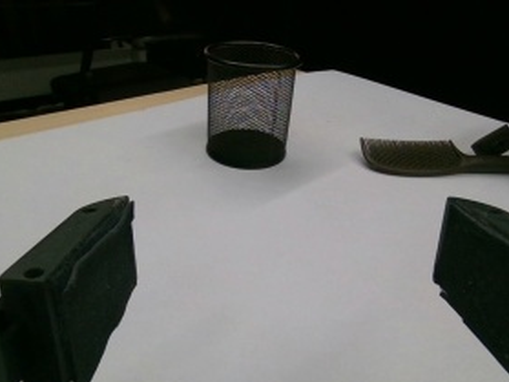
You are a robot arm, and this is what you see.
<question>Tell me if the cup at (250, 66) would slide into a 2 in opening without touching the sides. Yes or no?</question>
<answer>No.</answer>
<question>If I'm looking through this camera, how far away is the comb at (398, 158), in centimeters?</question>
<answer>About 41.2 cm from the camera.</answer>
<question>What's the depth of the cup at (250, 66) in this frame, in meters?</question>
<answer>The camera is 0.326 m from the cup at (250, 66).</answer>
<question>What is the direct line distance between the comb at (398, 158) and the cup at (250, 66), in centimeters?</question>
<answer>The distance is about 18.5 cm.</answer>
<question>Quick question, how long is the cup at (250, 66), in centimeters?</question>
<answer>It's about 12.6 cm long.</answer>
